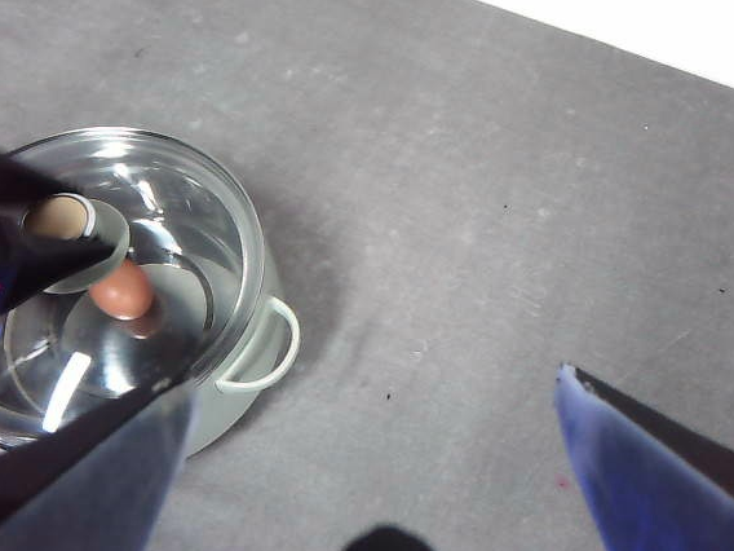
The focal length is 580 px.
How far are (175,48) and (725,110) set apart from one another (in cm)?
65.2

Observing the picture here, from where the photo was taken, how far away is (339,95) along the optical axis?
665 mm

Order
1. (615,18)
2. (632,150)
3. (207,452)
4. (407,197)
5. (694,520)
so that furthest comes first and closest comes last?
(615,18), (632,150), (407,197), (207,452), (694,520)

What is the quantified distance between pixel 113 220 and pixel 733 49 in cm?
69.1

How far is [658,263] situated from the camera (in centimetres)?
58.0

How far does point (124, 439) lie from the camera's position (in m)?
0.097

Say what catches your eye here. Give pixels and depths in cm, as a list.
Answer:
- desk (498, 189): 61.5 cm
- pot (246, 375): 40.6 cm

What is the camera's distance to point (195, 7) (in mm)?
721

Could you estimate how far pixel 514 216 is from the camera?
1.968 feet

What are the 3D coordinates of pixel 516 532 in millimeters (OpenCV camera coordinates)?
(118, 203, 465)

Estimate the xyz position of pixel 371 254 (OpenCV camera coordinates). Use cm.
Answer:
(0.4, -2.1, 57.4)

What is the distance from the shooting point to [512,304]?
0.555 m

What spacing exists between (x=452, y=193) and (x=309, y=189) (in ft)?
0.494

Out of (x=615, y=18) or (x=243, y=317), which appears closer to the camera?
(x=243, y=317)

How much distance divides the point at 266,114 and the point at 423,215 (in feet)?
0.695

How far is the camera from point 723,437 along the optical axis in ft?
1.653

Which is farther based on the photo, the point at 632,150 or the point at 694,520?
the point at 632,150

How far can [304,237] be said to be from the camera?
0.580 m
